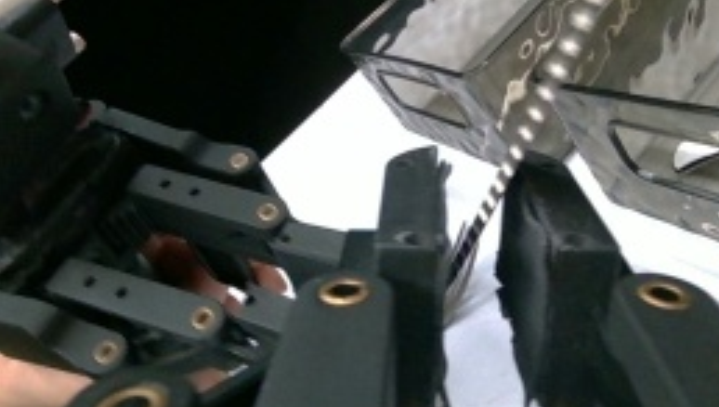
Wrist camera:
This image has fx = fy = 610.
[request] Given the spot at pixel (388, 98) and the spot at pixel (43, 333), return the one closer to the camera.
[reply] spot at pixel (43, 333)
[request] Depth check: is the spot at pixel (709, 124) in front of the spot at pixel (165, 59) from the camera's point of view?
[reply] yes
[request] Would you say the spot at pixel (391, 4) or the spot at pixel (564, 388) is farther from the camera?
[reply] spot at pixel (391, 4)
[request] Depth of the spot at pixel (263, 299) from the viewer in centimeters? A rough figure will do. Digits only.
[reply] 14
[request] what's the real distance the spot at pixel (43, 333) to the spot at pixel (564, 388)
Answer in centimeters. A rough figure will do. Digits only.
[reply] 12
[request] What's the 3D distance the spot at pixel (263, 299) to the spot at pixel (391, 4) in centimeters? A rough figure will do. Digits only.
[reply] 30
